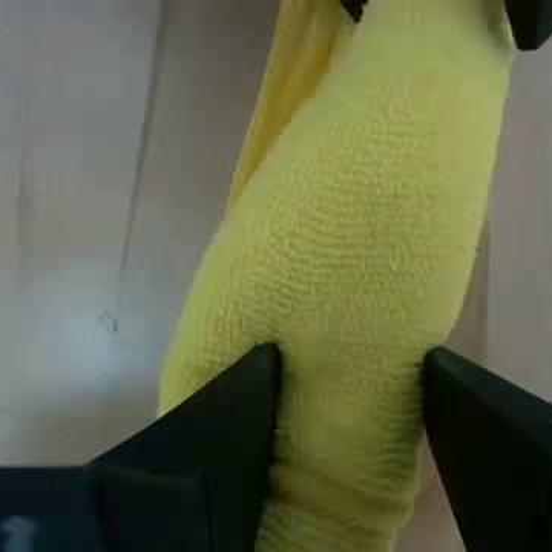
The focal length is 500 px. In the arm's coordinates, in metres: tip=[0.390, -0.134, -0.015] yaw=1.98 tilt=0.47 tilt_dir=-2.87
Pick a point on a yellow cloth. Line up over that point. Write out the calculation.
Yellow cloth: at (338, 267)
Going straight down, the gripper lands at: (341, 367)
Offset right in the image ≈ -0.004 m
Offset up in the image ≈ 0.019 m
Image right, in the arm's axes = (cos(yaw), sin(yaw)) = (cos(1.98), sin(1.98)) = (-0.398, 0.917)
Image up, in the arm's axes = (-sin(yaw), cos(yaw)) = (-0.917, -0.398)
Move = offset right × image right + offset up × image up = -0.004 × (-0.398, 0.917) + 0.019 × (-0.917, -0.398) = (-0.016, -0.011) m
Goal = tip + move = (0.390, -0.134) + (-0.016, -0.011) = (0.374, -0.145) m
Distance to move = √((-0.016)² + (-0.011)²) = 0.019 m
Lined up before moving (within 0.02 m)? 0.019 < 0.02, so yes
